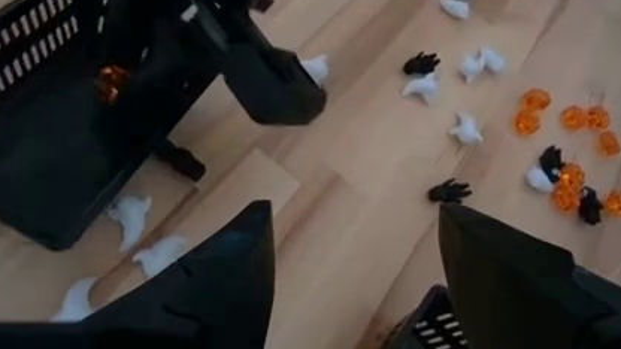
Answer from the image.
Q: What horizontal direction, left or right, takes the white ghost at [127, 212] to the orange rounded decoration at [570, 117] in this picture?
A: right
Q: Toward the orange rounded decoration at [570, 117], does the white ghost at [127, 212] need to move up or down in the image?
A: up
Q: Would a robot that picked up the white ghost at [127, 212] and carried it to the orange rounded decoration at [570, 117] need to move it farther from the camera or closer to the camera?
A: farther
